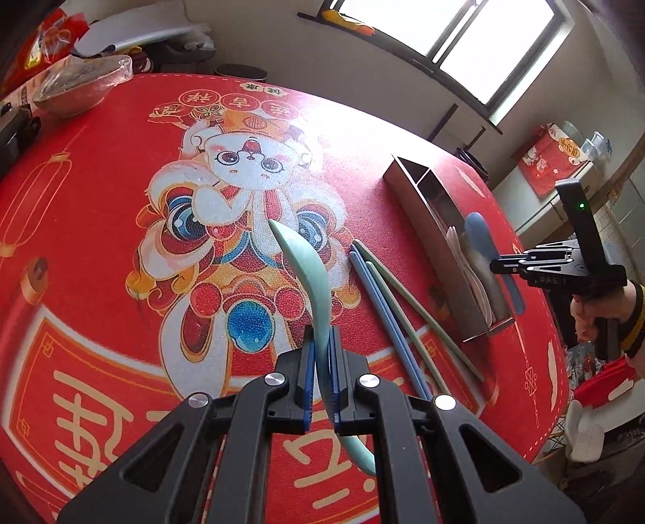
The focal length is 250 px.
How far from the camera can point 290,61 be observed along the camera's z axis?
2.815 feet

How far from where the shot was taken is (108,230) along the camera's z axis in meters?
0.153

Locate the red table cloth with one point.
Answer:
(101, 169)

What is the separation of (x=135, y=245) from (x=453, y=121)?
1.736m

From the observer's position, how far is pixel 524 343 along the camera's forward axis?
30.6cm

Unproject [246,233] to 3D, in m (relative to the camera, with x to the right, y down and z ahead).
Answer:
(-0.064, -0.031, 0.210)

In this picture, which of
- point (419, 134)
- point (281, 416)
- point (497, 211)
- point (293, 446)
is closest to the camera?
point (281, 416)

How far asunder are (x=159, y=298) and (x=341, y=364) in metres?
0.138

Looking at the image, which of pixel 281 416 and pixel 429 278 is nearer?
pixel 281 416

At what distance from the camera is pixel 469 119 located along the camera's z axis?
47.20 inches

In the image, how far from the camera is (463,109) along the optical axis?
1134 mm

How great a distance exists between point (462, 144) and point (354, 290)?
1.764 metres

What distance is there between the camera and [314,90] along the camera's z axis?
101.4 centimetres

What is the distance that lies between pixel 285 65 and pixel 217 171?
1.063 metres

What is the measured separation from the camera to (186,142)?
0.788ft

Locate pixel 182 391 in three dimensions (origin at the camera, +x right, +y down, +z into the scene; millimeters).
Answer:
(-89, 79, 127)

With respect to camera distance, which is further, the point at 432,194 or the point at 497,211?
the point at 497,211

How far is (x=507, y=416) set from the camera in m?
0.213
